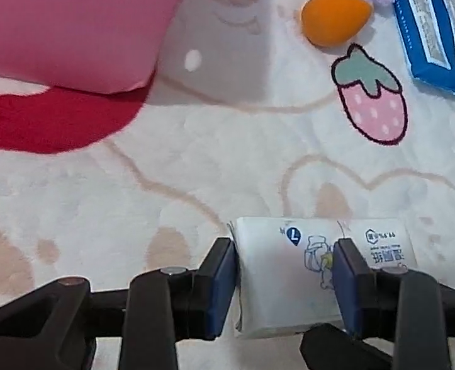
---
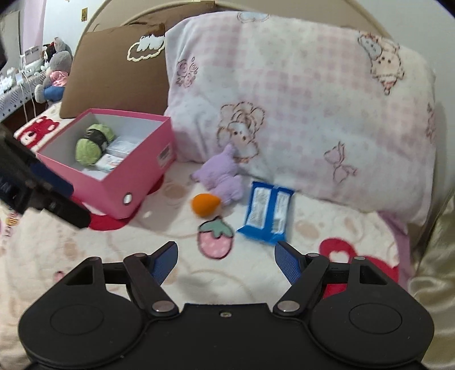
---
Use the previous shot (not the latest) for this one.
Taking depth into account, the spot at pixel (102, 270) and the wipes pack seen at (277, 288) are 119 millimeters apart.
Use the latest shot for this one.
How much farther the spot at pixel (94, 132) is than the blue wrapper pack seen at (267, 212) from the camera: 81 millimeters.
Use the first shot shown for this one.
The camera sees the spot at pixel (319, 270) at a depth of 155 millimeters.
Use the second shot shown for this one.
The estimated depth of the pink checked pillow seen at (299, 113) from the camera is 370 millimeters.
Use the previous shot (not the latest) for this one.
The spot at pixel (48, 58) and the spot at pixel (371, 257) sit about 184 millimeters from each other.
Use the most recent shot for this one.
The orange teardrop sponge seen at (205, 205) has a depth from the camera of 366 millimeters.
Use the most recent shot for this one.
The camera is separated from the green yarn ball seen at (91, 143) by 429 millimeters.
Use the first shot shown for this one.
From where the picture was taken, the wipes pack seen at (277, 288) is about 150 millimeters away.
